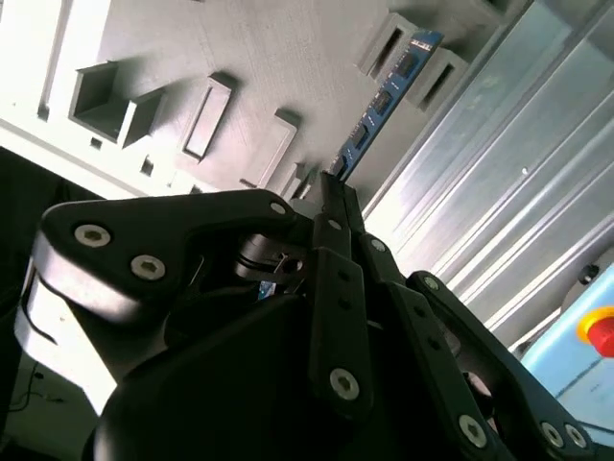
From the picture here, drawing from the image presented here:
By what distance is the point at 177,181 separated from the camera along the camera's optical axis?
29.1 cm

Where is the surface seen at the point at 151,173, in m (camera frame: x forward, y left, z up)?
(0.290, 0.118, 0.041)

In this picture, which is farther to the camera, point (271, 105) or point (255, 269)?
point (271, 105)

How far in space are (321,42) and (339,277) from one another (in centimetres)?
18.4

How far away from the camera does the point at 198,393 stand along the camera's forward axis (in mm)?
60

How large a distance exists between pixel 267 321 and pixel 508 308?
12.39 inches

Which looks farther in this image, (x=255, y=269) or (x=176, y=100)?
(x=176, y=100)

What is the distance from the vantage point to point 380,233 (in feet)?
0.985

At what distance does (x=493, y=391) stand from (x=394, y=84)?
0.395 ft

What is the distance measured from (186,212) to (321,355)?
49mm

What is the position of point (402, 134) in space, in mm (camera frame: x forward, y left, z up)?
(257, -65, 62)

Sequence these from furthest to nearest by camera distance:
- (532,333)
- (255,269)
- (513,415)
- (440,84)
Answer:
1. (532,333)
2. (440,84)
3. (255,269)
4. (513,415)

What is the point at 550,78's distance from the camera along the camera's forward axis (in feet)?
0.785

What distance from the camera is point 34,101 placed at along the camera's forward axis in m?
0.267

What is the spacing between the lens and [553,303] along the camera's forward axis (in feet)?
1.059

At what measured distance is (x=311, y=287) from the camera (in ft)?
0.297

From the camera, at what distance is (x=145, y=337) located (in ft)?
0.239

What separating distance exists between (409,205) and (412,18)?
0.411 feet

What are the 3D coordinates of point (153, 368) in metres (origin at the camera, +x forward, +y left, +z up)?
(0.061, 0.025, -0.023)

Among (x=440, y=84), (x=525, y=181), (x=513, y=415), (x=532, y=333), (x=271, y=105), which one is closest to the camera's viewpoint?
(x=513, y=415)

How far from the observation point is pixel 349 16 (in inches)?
8.80

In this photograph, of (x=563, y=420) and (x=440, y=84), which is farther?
(x=440, y=84)
